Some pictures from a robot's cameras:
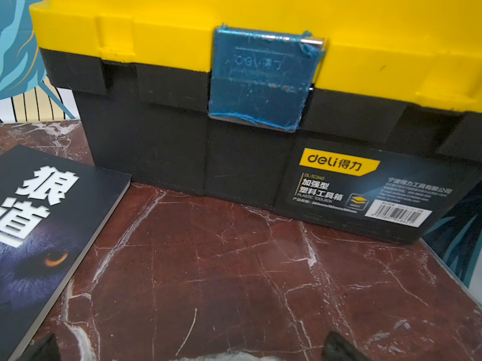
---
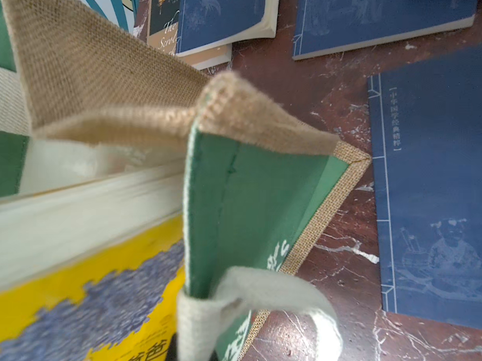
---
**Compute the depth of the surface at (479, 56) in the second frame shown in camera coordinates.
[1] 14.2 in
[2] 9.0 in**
[2] 9.0 in

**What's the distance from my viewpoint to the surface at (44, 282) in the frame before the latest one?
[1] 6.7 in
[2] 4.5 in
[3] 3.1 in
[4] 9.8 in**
[1] 6.7 in

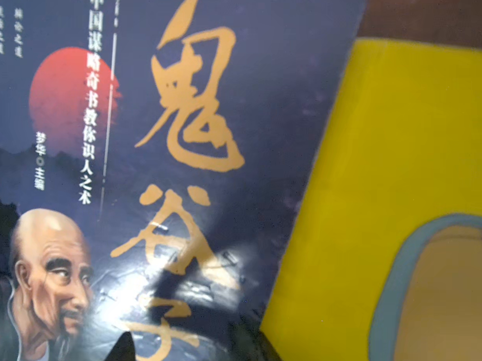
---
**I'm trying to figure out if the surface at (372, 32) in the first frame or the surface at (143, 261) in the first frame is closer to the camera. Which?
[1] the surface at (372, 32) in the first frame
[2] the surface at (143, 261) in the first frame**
[1] the surface at (372, 32) in the first frame

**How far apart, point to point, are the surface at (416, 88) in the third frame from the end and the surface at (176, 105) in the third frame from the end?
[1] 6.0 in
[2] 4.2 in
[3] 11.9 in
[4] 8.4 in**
[1] 6.0 in

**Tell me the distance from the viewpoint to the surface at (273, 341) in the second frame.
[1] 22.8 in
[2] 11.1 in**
[2] 11.1 in

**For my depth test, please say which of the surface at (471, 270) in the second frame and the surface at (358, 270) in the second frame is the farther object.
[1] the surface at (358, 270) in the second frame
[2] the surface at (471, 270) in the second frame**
[1] the surface at (358, 270) in the second frame

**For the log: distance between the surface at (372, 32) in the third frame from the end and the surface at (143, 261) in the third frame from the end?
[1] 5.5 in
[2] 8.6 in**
[2] 8.6 in

